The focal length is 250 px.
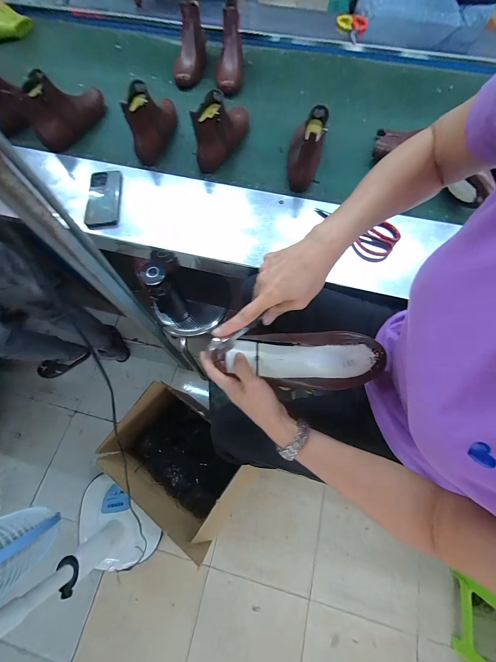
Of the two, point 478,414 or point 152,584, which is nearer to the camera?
point 478,414

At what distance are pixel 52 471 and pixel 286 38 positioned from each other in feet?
6.212

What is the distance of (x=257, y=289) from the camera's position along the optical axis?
1.055 feet

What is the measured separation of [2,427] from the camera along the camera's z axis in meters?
1.105

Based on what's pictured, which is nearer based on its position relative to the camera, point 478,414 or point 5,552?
point 478,414

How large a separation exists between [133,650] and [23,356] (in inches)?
44.11

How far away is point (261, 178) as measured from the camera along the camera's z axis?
69.8cm

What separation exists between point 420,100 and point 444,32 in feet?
1.190

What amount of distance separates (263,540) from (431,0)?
2124mm

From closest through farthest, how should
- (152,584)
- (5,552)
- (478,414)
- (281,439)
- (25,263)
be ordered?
1. (478,414)
2. (281,439)
3. (5,552)
4. (25,263)
5. (152,584)

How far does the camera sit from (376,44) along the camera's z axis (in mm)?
879

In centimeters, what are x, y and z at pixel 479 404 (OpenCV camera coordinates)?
(16.4, 5.2, 17.7)

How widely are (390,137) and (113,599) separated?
1765mm

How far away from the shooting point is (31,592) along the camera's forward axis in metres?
0.595

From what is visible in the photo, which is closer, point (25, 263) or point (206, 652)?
point (25, 263)

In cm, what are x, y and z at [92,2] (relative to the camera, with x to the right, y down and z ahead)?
(-60.0, -126.4, 96.2)

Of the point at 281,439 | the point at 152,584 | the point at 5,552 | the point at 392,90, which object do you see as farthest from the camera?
the point at 152,584

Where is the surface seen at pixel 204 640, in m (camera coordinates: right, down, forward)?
(-0.155, 1.090, 0.879)

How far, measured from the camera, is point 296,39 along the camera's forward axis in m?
0.891

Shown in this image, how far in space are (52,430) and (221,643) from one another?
1052 millimetres

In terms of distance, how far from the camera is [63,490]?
1.012m

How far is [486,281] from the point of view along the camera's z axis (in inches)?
7.10

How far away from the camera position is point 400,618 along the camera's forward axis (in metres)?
0.934
